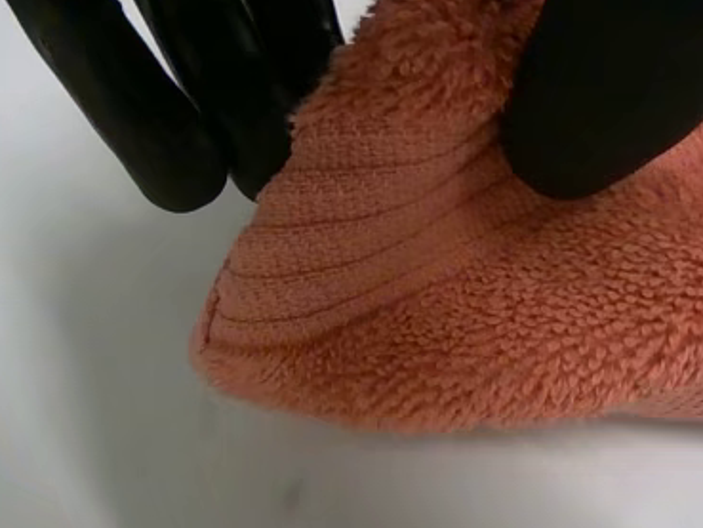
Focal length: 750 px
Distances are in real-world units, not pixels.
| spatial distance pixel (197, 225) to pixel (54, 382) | 0.043 meters. |
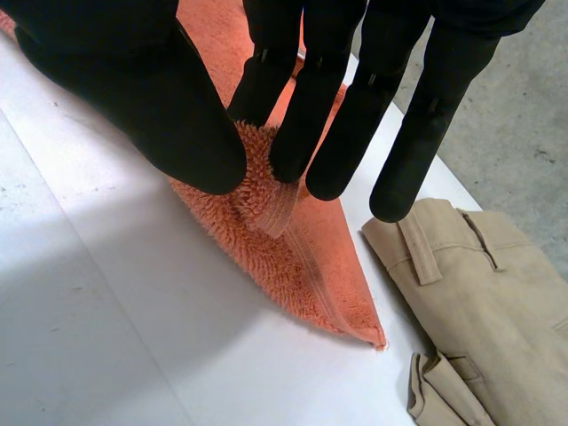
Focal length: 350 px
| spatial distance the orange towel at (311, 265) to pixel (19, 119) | 0.150 meters. |
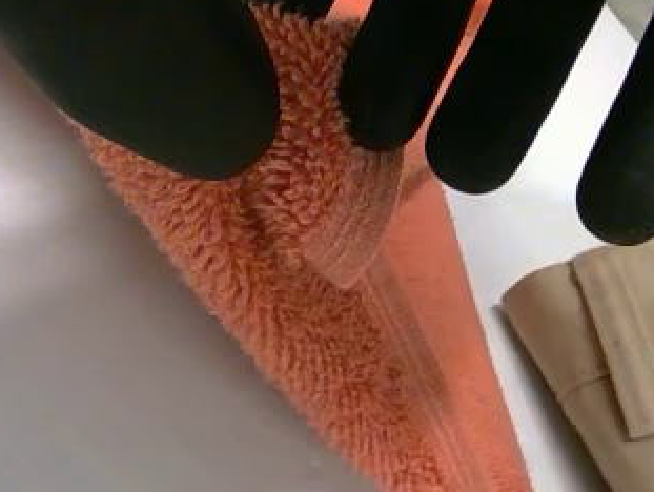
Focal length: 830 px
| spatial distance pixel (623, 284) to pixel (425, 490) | 0.089 meters. |
